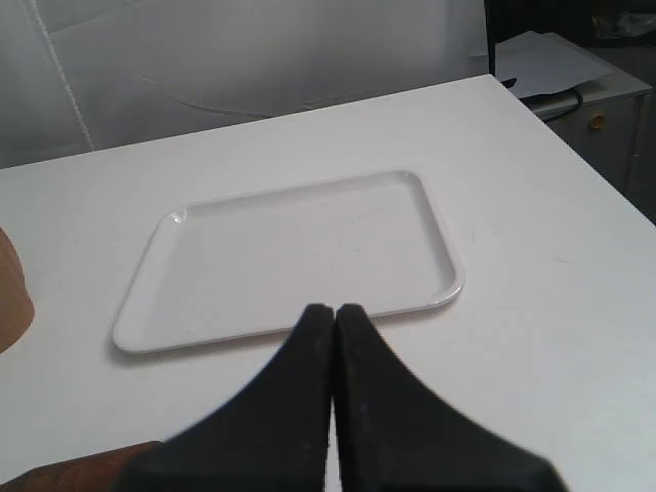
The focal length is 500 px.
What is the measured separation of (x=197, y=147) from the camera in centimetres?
67.6

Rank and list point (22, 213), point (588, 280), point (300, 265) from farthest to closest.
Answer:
point (22, 213)
point (300, 265)
point (588, 280)

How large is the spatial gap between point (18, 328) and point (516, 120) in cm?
54.2

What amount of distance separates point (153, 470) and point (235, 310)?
13.86 inches

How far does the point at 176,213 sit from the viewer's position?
0.524 metres

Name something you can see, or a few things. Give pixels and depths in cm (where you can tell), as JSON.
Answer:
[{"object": "pestle", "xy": [72, 472]}, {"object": "tray", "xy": [298, 256], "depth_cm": 44.1}]

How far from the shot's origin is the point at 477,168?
1.694ft

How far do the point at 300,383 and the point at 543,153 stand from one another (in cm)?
50.6

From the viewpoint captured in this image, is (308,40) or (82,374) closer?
(82,374)

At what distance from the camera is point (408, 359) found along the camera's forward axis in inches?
13.07

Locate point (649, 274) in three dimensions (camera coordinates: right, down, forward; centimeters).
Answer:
(22.8, 3.4, 36.0)

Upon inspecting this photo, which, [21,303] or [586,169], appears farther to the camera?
[586,169]

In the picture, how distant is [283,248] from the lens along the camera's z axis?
45.4 centimetres

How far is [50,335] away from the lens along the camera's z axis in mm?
409

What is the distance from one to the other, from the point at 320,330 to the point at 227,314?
0.308 meters

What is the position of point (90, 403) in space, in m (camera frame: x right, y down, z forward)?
(-0.159, 0.120, 0.344)

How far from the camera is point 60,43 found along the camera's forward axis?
731 mm

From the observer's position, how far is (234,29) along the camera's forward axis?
746 millimetres
